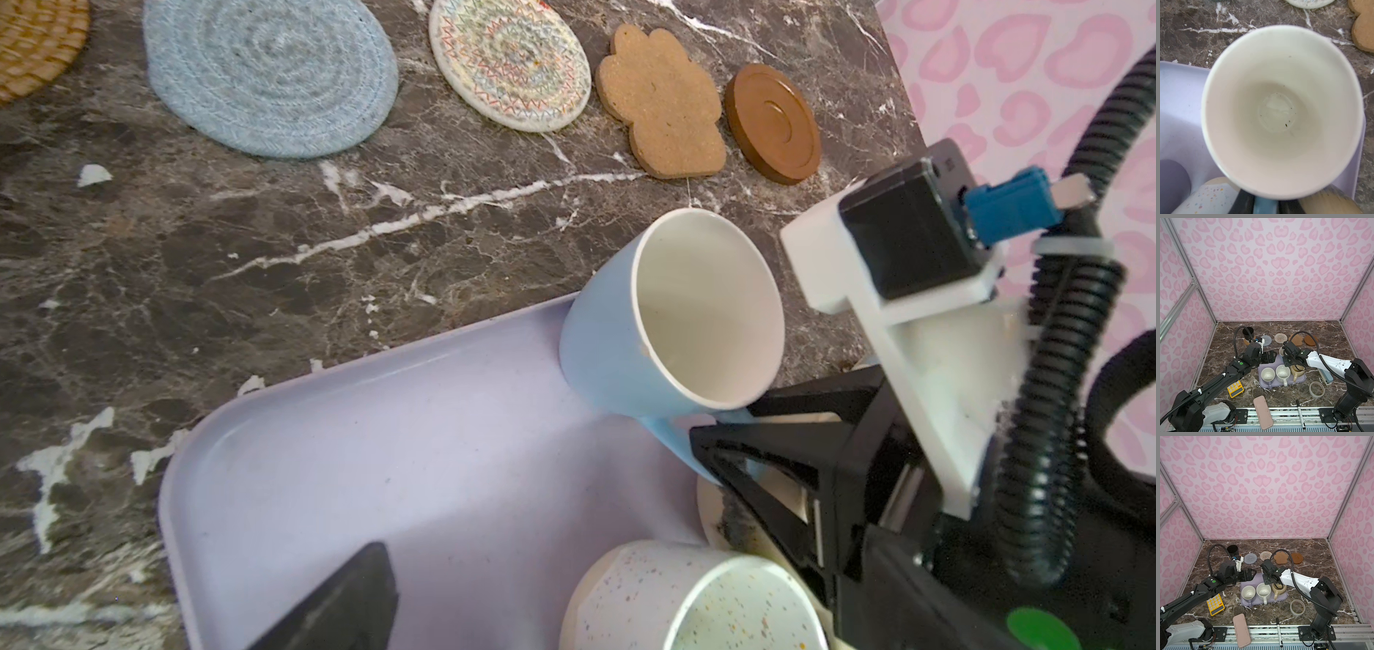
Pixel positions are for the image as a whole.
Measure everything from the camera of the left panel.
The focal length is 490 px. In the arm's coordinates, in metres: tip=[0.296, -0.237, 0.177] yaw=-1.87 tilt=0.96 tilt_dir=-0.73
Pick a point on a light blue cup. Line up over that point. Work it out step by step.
Light blue cup: pixel (608, 346)
Going straight down, the gripper lands at: (434, 531)
Gap right in the image ≈ 0.049 m
Gap up in the image ≈ 0.069 m
Image right, in the arm's axes = (cos(yaw), sin(yaw)) = (cos(-1.87), sin(-1.87)) = (-0.295, -0.956)
Image up, in the arm's axes = (-sin(yaw), cos(yaw)) = (0.956, -0.295)
Move = gap right × image right + gap up × image up = 0.049 × (-0.295, -0.956) + 0.069 × (0.956, -0.295) = (0.052, -0.067) m
Goal = tip + move = (0.296, -0.237) + (0.052, -0.067) = (0.348, -0.304) m
Length of the move = √(0.052² + (-0.067)²) = 0.085 m
Lined up before moving (within 0.02 m)? 0.085 ≥ 0.02, so no
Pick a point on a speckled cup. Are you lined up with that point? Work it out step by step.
Speckled cup: pixel (626, 643)
Going straight down, the gripper lands at: (434, 531)
Gap right in the image ≈ 0.058 m
Gap up in the image ≈ -0.035 m
Image right, in the arm's axes = (cos(yaw), sin(yaw)) = (cos(-1.87), sin(-1.87)) = (-0.295, -0.956)
Image up, in the arm's axes = (-sin(yaw), cos(yaw)) = (0.956, -0.295)
Move = gap right × image right + gap up × image up = 0.058 × (-0.295, -0.956) + (-0.035) × (0.956, -0.295) = (-0.051, -0.045) m
Goal = tip + move = (0.296, -0.237) + (-0.051, -0.045) = (0.245, -0.282) m
Length of the move = √((-0.051)² + (-0.045)²) = 0.068 m
Lined up (within 0.02 m)? 0.068 ≥ 0.02, so no
